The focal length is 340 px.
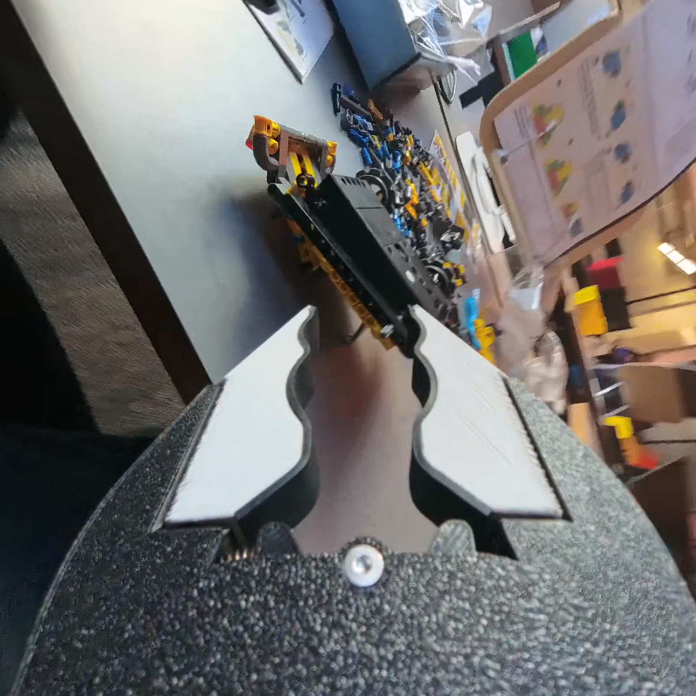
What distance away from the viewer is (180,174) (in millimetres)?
172

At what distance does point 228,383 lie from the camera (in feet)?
0.311

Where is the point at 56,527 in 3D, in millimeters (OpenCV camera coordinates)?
(-153, 95, 192)

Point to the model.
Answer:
(404,165)

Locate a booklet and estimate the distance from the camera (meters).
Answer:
(298, 19), 0.277 meters

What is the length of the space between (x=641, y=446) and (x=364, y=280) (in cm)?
535.2

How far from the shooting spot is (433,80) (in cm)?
46.5

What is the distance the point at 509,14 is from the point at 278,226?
0.598m

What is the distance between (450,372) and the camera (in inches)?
3.80

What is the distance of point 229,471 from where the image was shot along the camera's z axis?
0.072 meters

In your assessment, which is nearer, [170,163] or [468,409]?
[468,409]

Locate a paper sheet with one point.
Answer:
(613,113)

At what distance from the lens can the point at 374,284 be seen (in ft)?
0.636

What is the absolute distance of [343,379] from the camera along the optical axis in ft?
0.781

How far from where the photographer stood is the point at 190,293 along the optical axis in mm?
164

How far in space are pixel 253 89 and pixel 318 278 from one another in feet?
0.412

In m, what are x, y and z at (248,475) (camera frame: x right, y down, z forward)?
(-0.020, 0.026, 0.071)

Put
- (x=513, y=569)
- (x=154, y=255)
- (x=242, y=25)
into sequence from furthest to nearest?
(x=242, y=25) → (x=154, y=255) → (x=513, y=569)

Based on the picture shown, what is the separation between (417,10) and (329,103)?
198mm

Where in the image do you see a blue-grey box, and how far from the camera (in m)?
(369, 10), 0.304 m

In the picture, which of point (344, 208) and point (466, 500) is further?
point (344, 208)
